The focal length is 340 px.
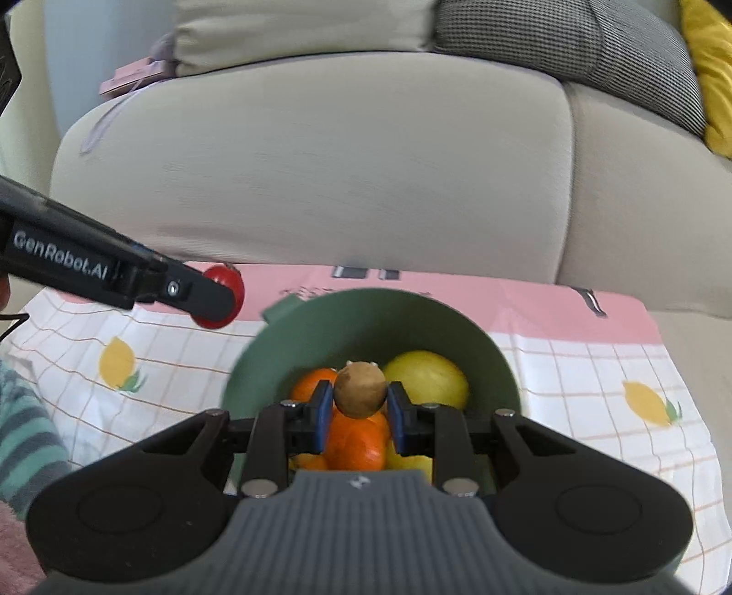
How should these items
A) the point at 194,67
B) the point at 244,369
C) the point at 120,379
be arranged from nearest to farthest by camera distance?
1. the point at 244,369
2. the point at 120,379
3. the point at 194,67

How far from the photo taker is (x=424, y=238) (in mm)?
413

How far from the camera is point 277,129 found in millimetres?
385

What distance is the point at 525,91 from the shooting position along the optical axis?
33.8 cm

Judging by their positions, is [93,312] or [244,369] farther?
[93,312]

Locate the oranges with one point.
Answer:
[355, 446]

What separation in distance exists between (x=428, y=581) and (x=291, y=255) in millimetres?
437

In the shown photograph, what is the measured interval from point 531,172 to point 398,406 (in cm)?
37.7

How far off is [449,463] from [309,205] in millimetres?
393

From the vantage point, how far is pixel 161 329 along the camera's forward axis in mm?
349

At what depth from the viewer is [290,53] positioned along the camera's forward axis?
0.374m

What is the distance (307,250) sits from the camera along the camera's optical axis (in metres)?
0.439

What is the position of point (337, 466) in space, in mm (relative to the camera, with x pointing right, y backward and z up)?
(-16, -195, -98)

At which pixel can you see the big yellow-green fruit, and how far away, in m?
(428, 380), 0.236 m

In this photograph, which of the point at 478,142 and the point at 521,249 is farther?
the point at 521,249

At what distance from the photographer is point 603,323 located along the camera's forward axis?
33.2 centimetres

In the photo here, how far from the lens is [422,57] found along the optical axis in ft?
1.170

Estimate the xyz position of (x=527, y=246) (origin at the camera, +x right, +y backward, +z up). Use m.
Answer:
(0.209, -0.398, 0.077)

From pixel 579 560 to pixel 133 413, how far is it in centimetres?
35.6

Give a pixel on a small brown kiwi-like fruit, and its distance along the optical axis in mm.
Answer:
(359, 389), 137 mm
